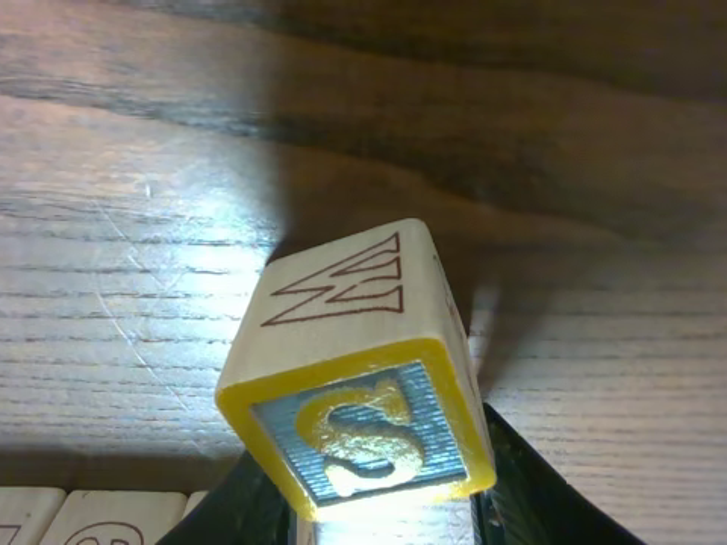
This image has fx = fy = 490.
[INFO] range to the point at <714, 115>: 2.7 in
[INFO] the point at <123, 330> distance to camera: 3.7 in
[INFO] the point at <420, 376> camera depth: 2.4 in
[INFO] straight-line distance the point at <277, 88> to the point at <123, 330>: 2.2 in
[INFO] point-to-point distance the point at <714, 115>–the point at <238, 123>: 2.7 in
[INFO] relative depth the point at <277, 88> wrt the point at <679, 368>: -1.0 in
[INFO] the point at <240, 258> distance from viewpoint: 3.3 in
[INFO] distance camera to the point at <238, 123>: 2.9 in
